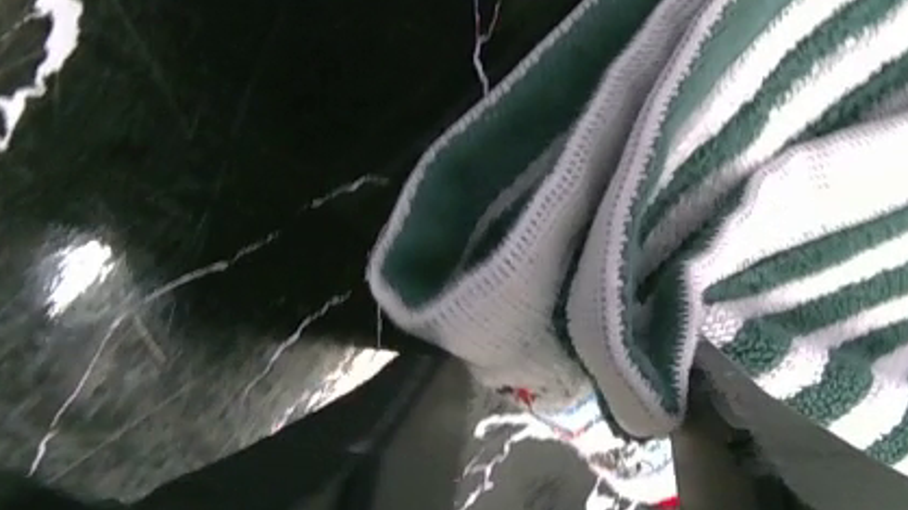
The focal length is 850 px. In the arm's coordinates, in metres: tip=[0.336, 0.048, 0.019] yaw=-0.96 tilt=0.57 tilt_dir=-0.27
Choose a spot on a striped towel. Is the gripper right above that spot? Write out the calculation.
Striped towel: pixel (898, 129)
Going straight down, the gripper lands at: (563, 349)
Offset right in the picture ≈ 0.062 m
Offset up in the picture ≈ 0.035 m
Picture right, in the arm's axes = (cos(yaw), sin(yaw)) = (cos(-0.96), sin(-0.96)) = (0.574, -0.819)
Picture up, in the arm's axes = (-sin(yaw), cos(yaw)) = (0.819, 0.574)
Move = offset right × picture right + offset up × picture up = 0.062 × (0.574, -0.819) + 0.035 × (0.819, 0.574) = (0.064, -0.031) m
Goal = tip + move = (0.336, 0.048) + (0.064, -0.031) = (0.400, 0.017) m
Distance to move = √(0.064² + (-0.031)²) = 0.071 m
Lined up (within 0.02 m)? 0.071 ≥ 0.02, so no
